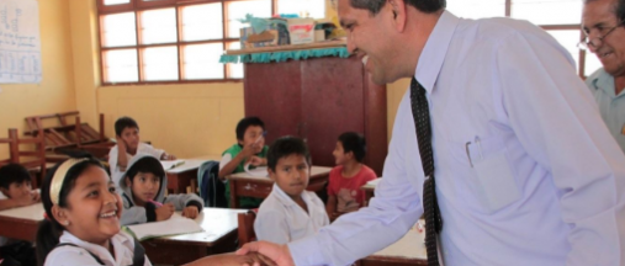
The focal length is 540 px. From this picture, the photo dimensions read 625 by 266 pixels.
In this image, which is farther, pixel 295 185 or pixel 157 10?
pixel 157 10

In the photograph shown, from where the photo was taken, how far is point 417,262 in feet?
6.41

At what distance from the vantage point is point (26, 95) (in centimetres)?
658

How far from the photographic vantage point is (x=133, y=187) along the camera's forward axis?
2.95m

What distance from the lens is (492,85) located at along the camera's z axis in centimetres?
92

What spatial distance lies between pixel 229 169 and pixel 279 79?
3.82 ft

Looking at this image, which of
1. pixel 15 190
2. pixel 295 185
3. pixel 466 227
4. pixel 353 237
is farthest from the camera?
pixel 15 190

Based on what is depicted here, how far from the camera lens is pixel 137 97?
681 cm

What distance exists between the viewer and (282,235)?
7.70ft

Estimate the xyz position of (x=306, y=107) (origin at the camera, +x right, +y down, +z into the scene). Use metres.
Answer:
(-0.06, -0.22, 4.80)

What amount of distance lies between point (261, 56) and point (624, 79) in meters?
3.66

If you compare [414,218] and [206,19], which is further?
[206,19]

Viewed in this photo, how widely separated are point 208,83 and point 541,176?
566cm

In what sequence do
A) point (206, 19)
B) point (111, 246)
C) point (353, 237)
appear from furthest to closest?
1. point (206, 19)
2. point (111, 246)
3. point (353, 237)

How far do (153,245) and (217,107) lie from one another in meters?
3.83

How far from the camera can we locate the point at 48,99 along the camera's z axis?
6.90m

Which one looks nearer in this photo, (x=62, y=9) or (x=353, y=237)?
(x=353, y=237)

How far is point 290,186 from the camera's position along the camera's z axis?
8.58 feet

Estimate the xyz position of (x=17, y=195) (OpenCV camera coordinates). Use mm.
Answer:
(-1899, 401, 3449)

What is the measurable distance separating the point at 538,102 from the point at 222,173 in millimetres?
3420

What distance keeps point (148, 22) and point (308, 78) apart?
9.58 ft

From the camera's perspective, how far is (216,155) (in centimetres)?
599

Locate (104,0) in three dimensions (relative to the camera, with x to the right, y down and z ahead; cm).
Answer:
(-268, -170, 695)
